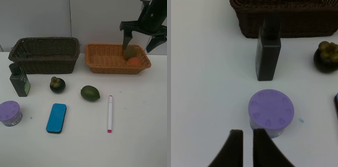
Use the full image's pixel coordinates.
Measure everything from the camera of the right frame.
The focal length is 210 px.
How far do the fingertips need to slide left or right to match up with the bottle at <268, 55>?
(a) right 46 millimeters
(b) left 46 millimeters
a

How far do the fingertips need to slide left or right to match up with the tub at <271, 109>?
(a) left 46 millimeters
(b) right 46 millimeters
b

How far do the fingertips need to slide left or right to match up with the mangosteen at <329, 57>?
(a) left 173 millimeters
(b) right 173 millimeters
b

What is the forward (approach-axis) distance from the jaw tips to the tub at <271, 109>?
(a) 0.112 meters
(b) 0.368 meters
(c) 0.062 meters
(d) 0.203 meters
d

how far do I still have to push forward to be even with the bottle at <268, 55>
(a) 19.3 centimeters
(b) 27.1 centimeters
b

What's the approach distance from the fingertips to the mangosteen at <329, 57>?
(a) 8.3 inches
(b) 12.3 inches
b

